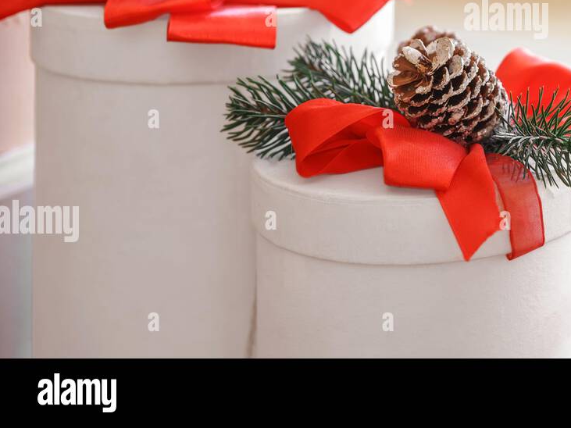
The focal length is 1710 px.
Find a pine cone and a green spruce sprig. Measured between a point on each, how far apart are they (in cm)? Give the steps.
Pine cone: pixel (446, 87), depth ≈ 91.0 cm
Green spruce sprig: pixel (366, 82), depth ≈ 99.1 cm
Gap in the image plane ≈ 4.9 cm
Depth gap = 99.1 − 91.0 = 8.1 cm
Straight-line distance = √(gap in the image plane² + depth gap²) = √(4.9² + 8.1²) = 9.5 cm
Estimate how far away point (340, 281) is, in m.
0.899
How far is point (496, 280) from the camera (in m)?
0.904
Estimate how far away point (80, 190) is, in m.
0.990
